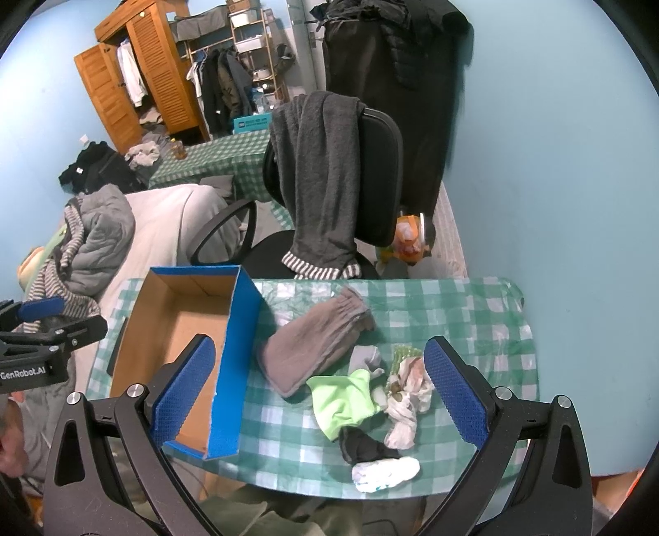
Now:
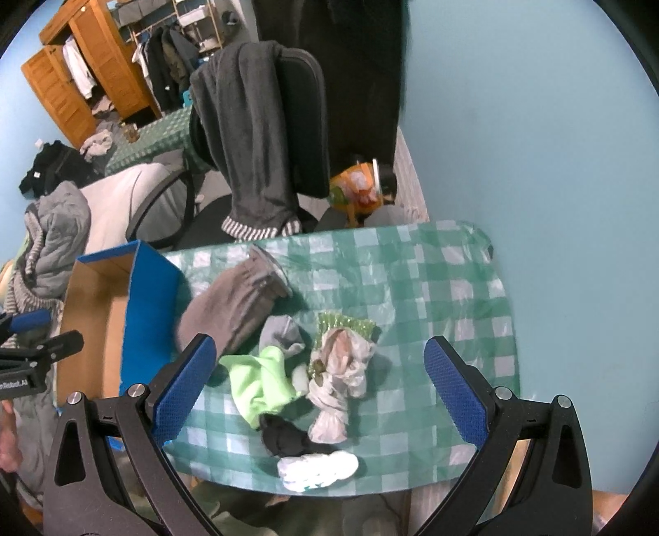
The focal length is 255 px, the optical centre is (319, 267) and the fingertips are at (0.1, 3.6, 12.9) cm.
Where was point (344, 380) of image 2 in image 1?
[418, 396]
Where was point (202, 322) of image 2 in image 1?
[294, 346]
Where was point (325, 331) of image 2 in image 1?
[401, 359]
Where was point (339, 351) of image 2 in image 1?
[416, 374]
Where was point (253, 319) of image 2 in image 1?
[342, 347]
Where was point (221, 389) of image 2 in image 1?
[302, 405]
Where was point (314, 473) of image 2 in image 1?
[386, 475]
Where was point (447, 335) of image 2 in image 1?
[488, 365]
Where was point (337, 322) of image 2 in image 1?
[409, 352]
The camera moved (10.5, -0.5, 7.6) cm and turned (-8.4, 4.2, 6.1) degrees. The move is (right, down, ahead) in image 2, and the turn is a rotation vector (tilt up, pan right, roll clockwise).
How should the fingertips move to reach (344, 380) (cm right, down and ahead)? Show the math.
Match in image 1: (418, 396)
Lens distortion: too large to triangulate
Depth ≈ 26.3 cm
Right of the camera ≈ 2.8 cm
Down from the camera ≈ 12.5 cm
From the fingertips = (right, down, depth) - fingertips = (2.8, 12.5, 26.3) - (0.1, 3.6, 12.9) = (2.7, 8.9, 13.4) cm
Is that point where the fingertips would close? no
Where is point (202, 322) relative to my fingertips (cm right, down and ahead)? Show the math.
Match in image 1: (294, 346)
Lens distortion: too large to triangulate
Depth ≈ 32.6 cm
Right of the camera ≈ -16.3 cm
Down from the camera ≈ 7.7 cm
From the fingertips = (right, down, depth) - fingertips = (-16.3, 7.7, 32.6) - (0.1, 3.6, 12.9) = (-16.4, 4.1, 19.7) cm
Is that point where the fingertips would close? no
